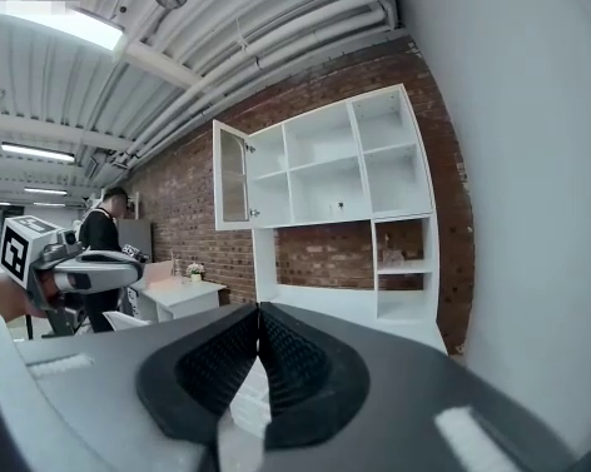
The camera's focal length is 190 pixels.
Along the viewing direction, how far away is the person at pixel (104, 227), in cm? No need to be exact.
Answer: Seen from the camera, the person at pixel (104, 227) lies at a depth of 96 cm.
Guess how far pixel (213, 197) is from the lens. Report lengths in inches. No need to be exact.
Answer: Pixel (213, 197) has a depth from the camera of 70 in.
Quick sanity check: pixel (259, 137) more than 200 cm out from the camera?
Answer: Nope
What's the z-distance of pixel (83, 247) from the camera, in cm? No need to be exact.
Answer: From the viewpoint of this photo, pixel (83, 247) is 85 cm away.
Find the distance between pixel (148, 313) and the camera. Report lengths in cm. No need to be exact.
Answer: Pixel (148, 313) has a depth from the camera of 163 cm.
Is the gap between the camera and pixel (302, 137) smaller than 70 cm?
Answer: Nope
